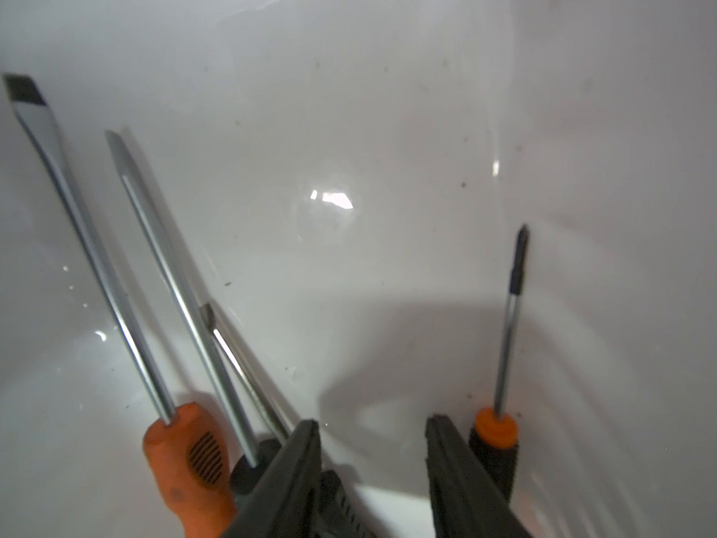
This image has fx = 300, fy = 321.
The remaining forward travel before the fingers are even with the orange-handled driver at (183, 440) is 0.5 cm.
The horizontal and vertical correction to target the orange-handled driver at (183, 440) is 6.6 cm left and 0.9 cm down.
